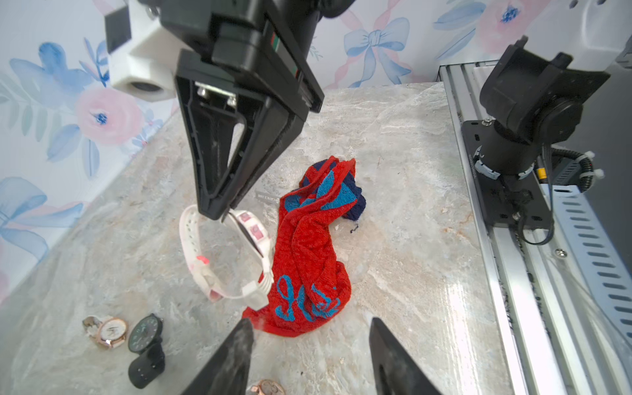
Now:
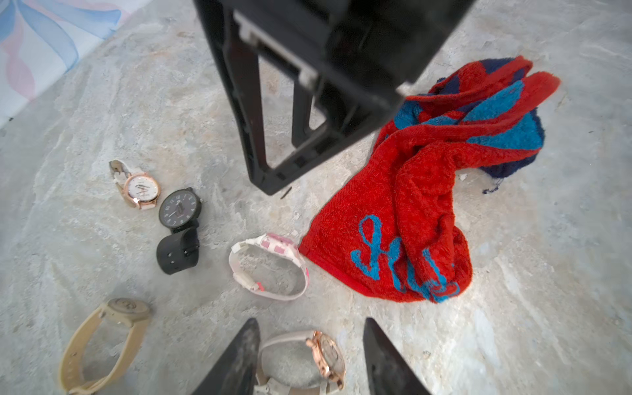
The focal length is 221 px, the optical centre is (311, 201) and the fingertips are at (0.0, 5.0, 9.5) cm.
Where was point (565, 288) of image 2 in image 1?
[411, 272]
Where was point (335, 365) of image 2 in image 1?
out of view
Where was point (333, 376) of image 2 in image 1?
out of view
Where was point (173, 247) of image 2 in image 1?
[141, 364]
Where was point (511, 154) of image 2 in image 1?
[343, 208]
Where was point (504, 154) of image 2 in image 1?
[339, 210]
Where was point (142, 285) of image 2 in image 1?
out of view
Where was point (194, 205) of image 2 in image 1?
[156, 325]
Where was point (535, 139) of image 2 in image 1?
[352, 195]
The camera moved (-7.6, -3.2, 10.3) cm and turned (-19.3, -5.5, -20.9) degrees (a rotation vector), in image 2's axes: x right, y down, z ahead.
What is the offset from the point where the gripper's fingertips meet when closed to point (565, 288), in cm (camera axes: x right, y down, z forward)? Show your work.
In image 1: (411, 272)
Lens distortion: small
With the camera's turn undone = (411, 272) rotated by (19.3, 5.5, 20.9) degrees = (411, 231)
Parallax in x = 411 - 565 = -154 px
Pixels from centre = 411 - 311 = 100 px
Depth = (focal length · move right - pixels from centre · move ahead) / parallax = (221 · (-7.6) - 100 · 10.3) / (-154) = (-1679.6 - 1030) / (-154) = -2709.6 / (-154) = 17.6 cm
Right of the camera ≈ 20.3 cm
Down from the camera ≈ 6.5 cm
Offset = (right, down, depth) - fingertips = (20.3, 6.5, 17.6) - (0.0, 5.0, 9.5) = (20.3, 1.5, 8.1) cm
Between the fingers? no
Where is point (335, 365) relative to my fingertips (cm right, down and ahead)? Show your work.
In image 1: out of view, so can't triangulate
Depth by eye ≈ 15.8 cm
Right of the camera ≈ 1.8 cm
Down from the camera ≈ 11.0 cm
Offset = (right, down, depth) - fingertips = (1.8, 11.0, 15.8) - (0.0, 5.0, 9.5) = (1.8, 6.0, 6.3) cm
Between the fingers? no
